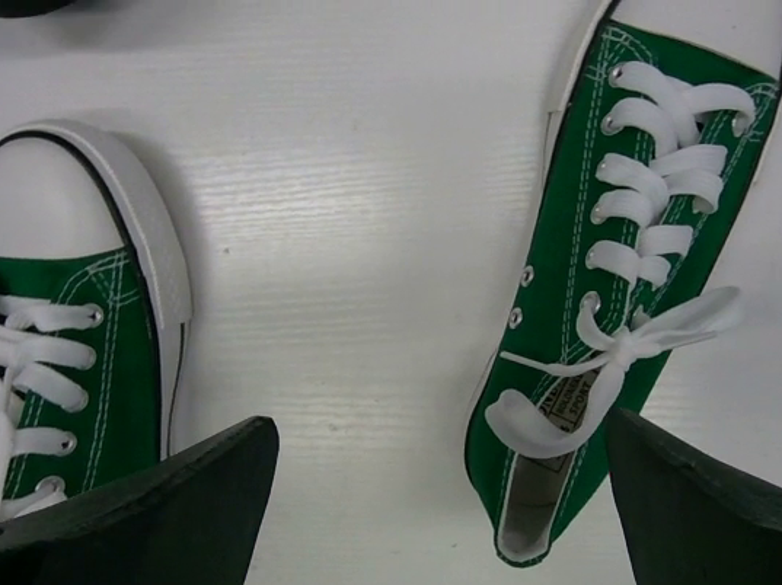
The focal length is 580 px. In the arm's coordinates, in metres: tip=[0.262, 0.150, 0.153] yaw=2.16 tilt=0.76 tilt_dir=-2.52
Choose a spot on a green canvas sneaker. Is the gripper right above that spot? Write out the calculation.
Green canvas sneaker: at (663, 112)
Where the gripper would land: (458, 362)
Offset right in the picture: about 0.076 m
Offset up in the picture: about 0.096 m
Picture right, in the arm's axes = (cos(yaw), sin(yaw)) = (cos(2.16), sin(2.16)) = (-0.556, 0.831)
Picture up, in the arm's axes = (-sin(yaw), cos(yaw)) = (-0.831, -0.556)
Move = offset right * picture right + offset up * picture up = 0.076 * (-0.556, 0.831) + 0.096 * (-0.831, -0.556) = (-0.122, 0.010) m
Target = tip + move = (0.262, 0.150) + (-0.122, 0.010) = (0.140, 0.160) m
Distance to move = sqrt((-0.122)^2 + 0.010^2) = 0.122 m
Lined up (within 0.02 m)? 0.122 >= 0.02, so no
